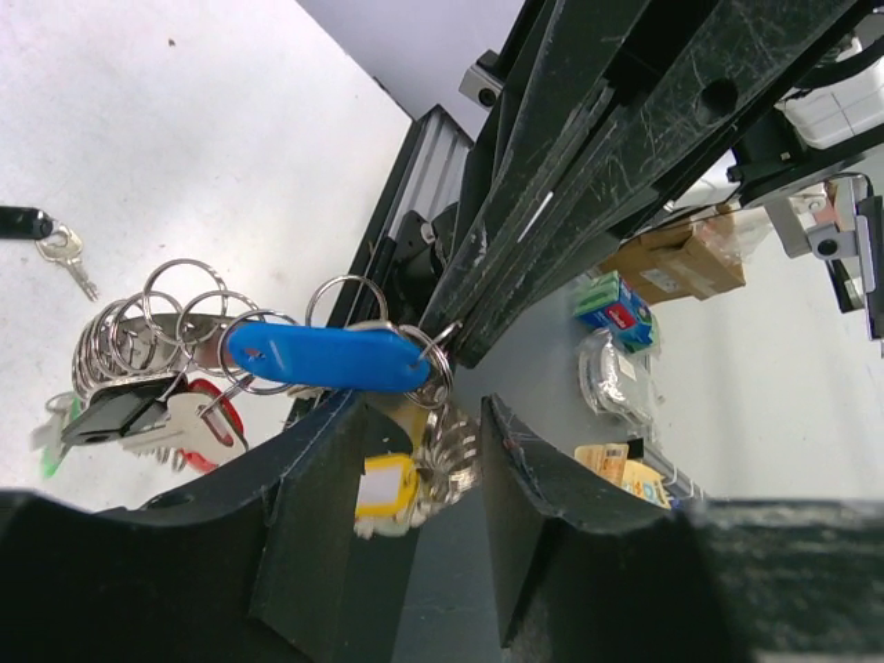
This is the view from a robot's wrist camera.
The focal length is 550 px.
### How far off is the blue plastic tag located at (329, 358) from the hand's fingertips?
3.0cm

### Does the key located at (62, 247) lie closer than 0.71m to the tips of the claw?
Yes

